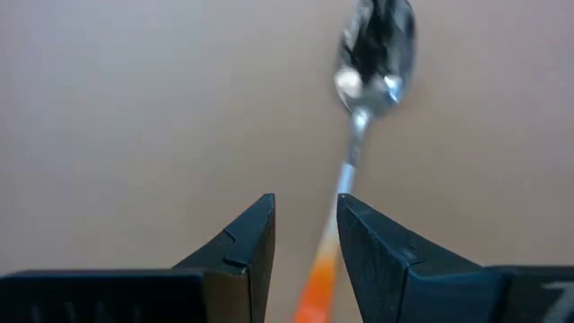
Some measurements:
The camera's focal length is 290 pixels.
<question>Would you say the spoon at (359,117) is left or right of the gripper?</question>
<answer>right</answer>
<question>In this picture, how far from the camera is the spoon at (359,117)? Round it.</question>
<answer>6 inches</answer>
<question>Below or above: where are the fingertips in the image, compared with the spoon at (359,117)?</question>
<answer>below</answer>
